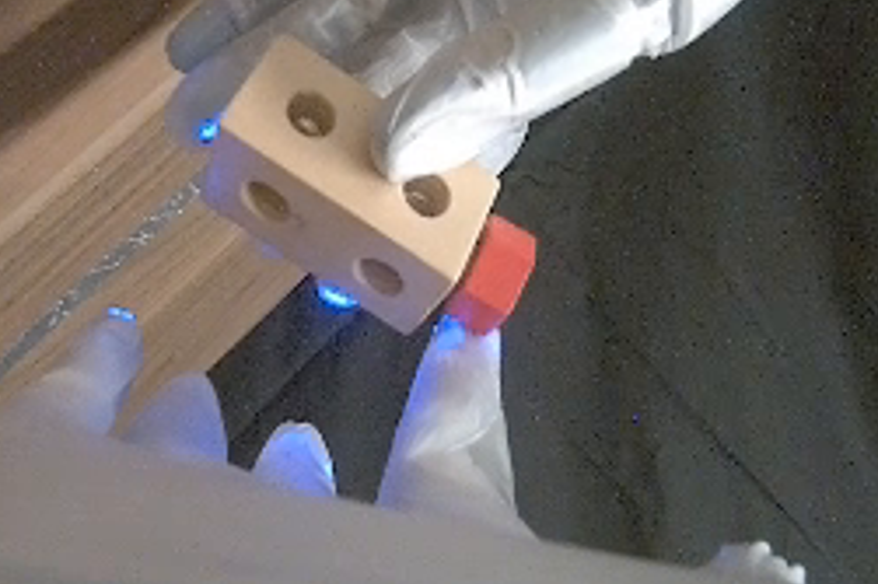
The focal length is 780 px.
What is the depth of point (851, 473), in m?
0.656
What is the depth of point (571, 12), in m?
0.178
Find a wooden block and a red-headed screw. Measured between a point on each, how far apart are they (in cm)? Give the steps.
Wooden block: pixel (348, 187), depth ≈ 15.4 cm
Red-headed screw: pixel (494, 271), depth ≈ 16.0 cm
Difference in the image plane ≈ 3.4 cm
Depth difference = 16.0 − 15.4 = 0.6 cm
Distance = √(difference in the image plane² + depth difference²) = √(3.4² + 0.6²) = 3.5 cm
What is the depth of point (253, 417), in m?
0.628
